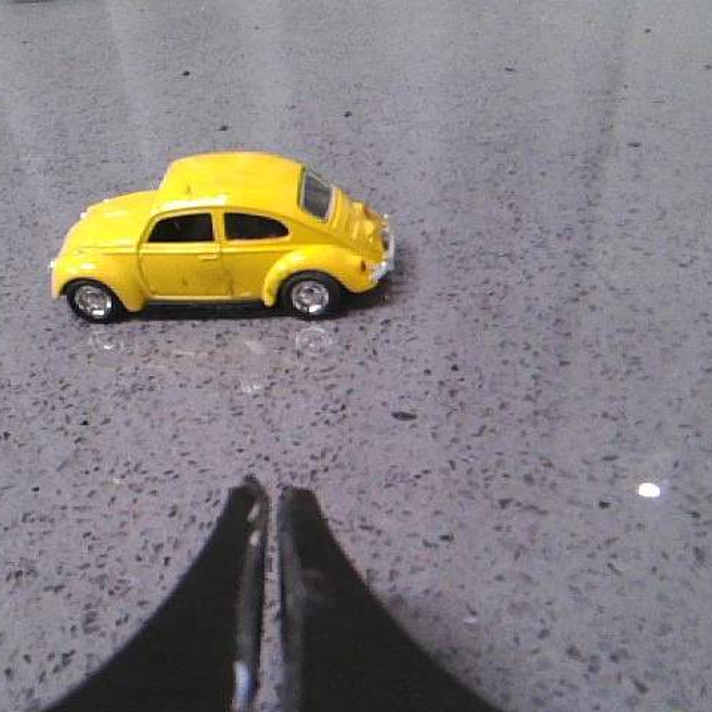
| estimated width of the yellow beetle @ (237,228) | 4.7 cm |
| the yellow beetle @ (237,228) length | 10.5 cm |
| measured depth of the yellow beetle @ (237,228) | 21.4 cm |
